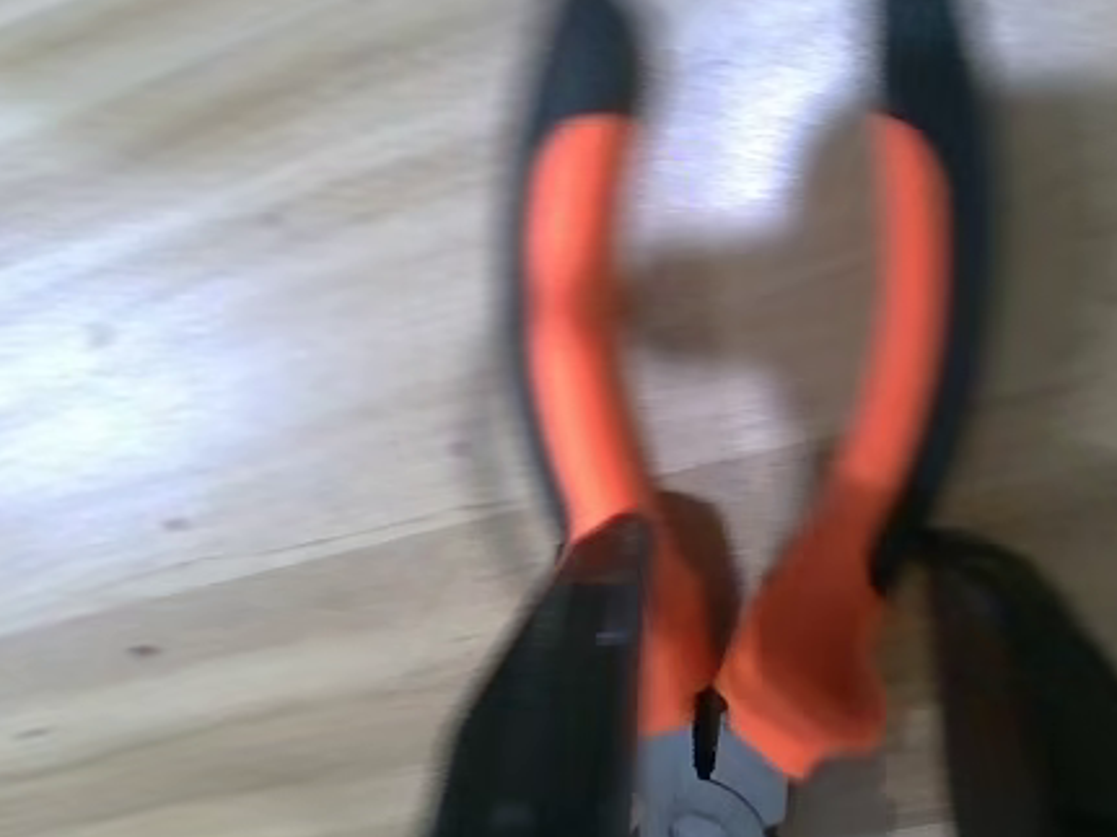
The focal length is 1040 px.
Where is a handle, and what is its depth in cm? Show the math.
Position in the image: (799, 682)
Endpoints: (786, 774), (963, 44)
Span in pixels = sqrt((963 - 786)^2 + (774 - 44)^2) = 751 px
True span: about 8.2 cm
Depth = focal length * true span / span in pixels = 1040 * 8.2 / 751 = 11.4 cm
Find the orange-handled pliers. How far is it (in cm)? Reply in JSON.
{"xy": [747, 711], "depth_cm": 11.7}
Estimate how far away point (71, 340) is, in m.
0.141
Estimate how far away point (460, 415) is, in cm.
13.5
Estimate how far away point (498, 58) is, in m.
0.123
